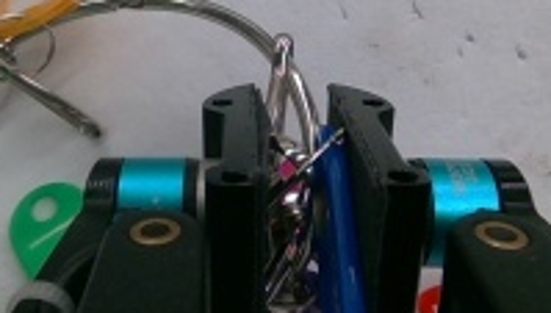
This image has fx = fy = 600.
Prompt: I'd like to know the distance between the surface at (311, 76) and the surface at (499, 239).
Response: 10 centimeters

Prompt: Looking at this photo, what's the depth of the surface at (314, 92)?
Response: 16 centimeters

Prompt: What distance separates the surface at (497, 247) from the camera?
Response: 7 centimeters

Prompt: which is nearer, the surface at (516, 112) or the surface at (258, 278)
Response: the surface at (258, 278)

